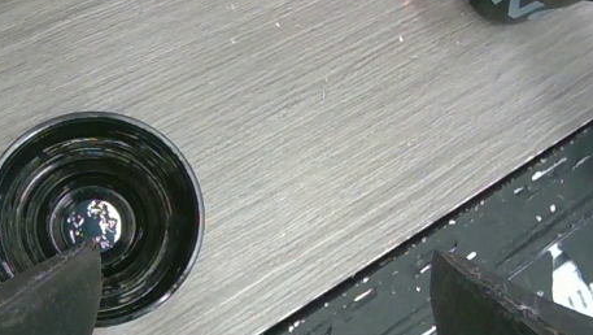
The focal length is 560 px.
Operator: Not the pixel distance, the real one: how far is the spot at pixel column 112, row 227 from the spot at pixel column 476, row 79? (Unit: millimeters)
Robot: A straight line from the spot at pixel column 112, row 227 to the spot at pixel column 476, row 79 would be 291 millimeters long.
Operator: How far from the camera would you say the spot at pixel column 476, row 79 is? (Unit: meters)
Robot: Along the camera's viewing axis, the spot at pixel column 476, row 79 is 0.437 meters out.
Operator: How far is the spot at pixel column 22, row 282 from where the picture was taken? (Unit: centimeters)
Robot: The distance from the camera to the spot at pixel column 22, row 282 is 11.1 centimeters.
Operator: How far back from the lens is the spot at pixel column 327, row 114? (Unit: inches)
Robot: From the lens, the spot at pixel column 327, row 114 is about 15.3 inches away.
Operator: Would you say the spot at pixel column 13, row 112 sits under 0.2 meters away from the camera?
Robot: Nope.
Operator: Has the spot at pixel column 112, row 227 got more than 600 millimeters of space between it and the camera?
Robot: Nope.
